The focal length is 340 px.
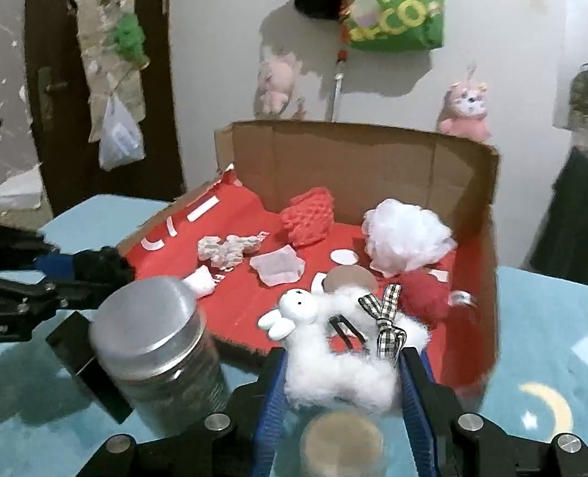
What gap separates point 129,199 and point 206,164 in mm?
1180

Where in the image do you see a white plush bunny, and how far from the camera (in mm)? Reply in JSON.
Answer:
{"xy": [337, 353], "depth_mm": 117}

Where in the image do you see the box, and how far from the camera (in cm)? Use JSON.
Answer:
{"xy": [359, 152], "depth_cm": 40.5}

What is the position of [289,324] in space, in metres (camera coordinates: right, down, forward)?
(-0.002, 0.030, 0.117)

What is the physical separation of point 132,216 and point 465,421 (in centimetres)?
60.6

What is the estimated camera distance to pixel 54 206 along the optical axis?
1131mm

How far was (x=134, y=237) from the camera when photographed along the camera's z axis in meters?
0.35

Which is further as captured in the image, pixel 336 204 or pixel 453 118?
pixel 453 118

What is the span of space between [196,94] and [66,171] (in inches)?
29.59

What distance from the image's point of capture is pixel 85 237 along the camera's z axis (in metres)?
0.51

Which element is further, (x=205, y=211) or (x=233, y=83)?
(x=233, y=83)

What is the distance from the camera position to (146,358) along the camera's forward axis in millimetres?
124

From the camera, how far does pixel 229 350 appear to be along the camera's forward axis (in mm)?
257

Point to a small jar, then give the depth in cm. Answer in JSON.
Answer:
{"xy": [342, 450], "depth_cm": 12.7}

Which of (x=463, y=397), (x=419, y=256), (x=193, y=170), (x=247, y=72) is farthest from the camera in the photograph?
(x=193, y=170)

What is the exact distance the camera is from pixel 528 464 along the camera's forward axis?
0.167ft

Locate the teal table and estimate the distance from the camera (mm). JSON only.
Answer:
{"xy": [580, 337], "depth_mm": 242}

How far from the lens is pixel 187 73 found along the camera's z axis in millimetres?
1544

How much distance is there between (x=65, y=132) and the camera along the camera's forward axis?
111.7 centimetres

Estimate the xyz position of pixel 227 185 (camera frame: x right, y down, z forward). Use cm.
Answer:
(-9.8, -7.8, 48.7)

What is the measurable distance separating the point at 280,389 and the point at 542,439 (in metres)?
0.22
